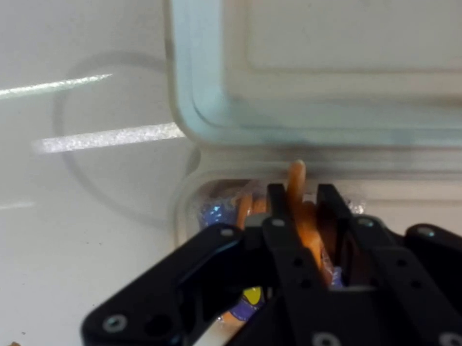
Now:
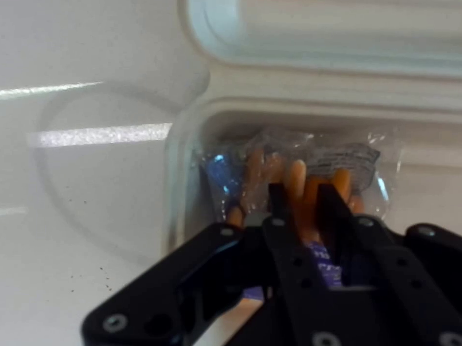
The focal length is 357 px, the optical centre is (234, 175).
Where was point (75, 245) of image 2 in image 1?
[94, 279]
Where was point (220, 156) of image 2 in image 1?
[213, 208]
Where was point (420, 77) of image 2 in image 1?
[376, 147]
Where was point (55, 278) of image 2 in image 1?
[78, 306]
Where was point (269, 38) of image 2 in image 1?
[250, 107]
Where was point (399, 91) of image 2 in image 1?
[360, 159]
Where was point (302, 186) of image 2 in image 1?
moved
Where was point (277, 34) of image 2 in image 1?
[257, 103]
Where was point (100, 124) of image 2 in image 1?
[108, 180]
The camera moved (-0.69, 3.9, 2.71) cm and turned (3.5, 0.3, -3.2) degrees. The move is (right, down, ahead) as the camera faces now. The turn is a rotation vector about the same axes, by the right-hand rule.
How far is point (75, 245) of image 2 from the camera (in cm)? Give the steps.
Same point in image 1: (94, 279)
Lens distortion: small
With the camera's turn undone = (94, 279) rotated by (-3.5, -0.3, 3.2) degrees = (83, 295)
Disparity in y = 295 − 245 = 50 px
Pixels from centre = 295 − 175 = 120 px
Depth = (focal length × move down − pixels from centre × move ahead) ÷ disparity = (357 × 3.9 − 120 × 2.71) ÷ 50 = (1392.3 − 325.2) ÷ 50 = 1067.1 ÷ 50 = 21.3 cm
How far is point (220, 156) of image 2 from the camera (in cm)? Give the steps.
Same point in image 1: (213, 208)
Lens distortion: small
With the camera's turn undone = (213, 208) rotated by (-3.5, -0.3, 3.2) degrees = (209, 229)
Disparity in y = 229 − 156 = 73 px
Pixels from centre = 229 − 175 = 54 px
Depth = (focal length × move down − pixels from centre × move ahead) ÷ disparity = (357 × 3.9 − 54 × 2.71) ÷ 73 = (1392.3 − 146.34) ÷ 73 = 1245.96 ÷ 73 = 17.1 cm
